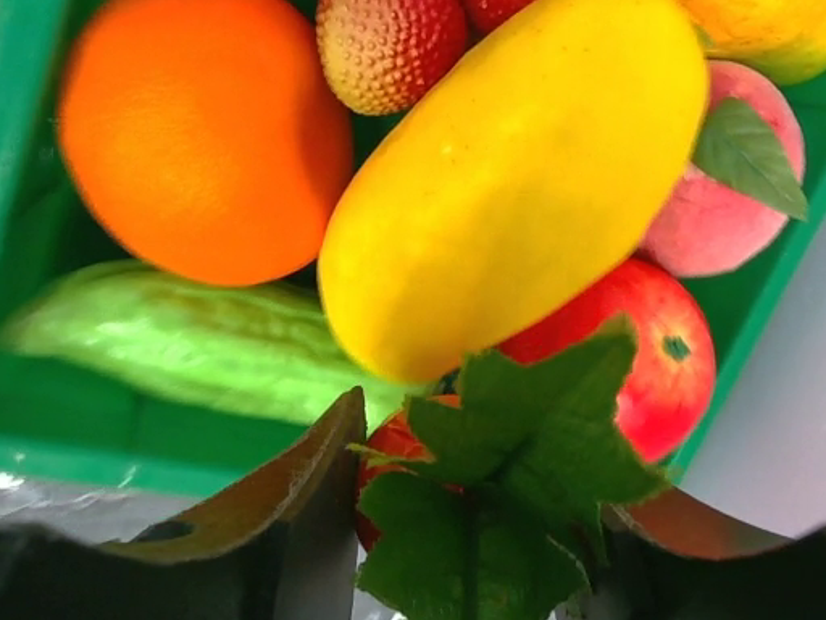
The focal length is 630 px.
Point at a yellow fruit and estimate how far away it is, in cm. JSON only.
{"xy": [526, 173], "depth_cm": 13.0}
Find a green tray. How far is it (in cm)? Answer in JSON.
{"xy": [39, 418], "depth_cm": 16.0}
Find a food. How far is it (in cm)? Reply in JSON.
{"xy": [204, 129], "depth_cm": 13.5}
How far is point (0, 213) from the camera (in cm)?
13.6
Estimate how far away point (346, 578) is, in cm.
11.8
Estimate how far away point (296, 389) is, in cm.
19.0
